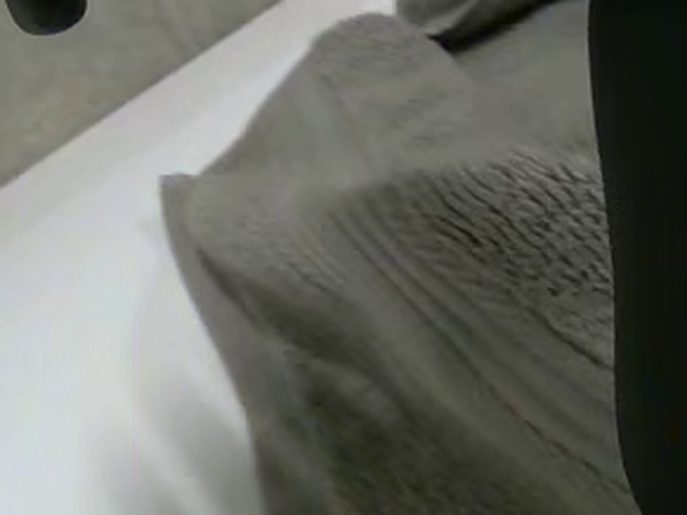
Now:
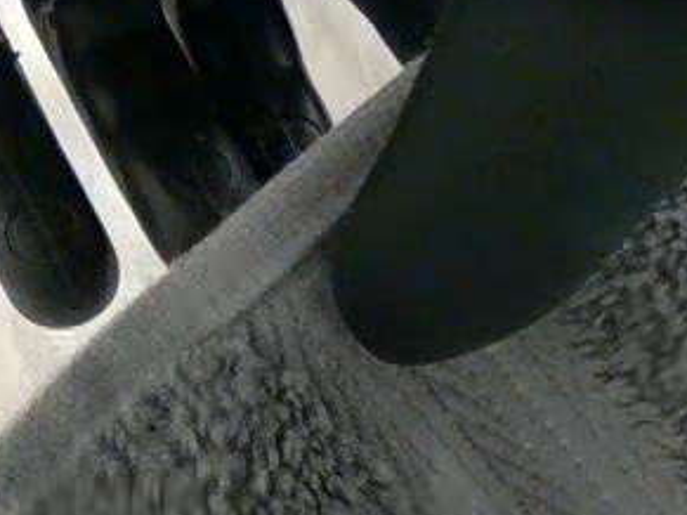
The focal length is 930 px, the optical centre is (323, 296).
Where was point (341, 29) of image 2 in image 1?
out of view
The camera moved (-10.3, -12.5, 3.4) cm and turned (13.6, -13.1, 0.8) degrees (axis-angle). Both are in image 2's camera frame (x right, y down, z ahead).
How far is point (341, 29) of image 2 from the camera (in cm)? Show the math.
Match in image 1: out of view, so can't triangulate
Depth ~ 66.3 cm
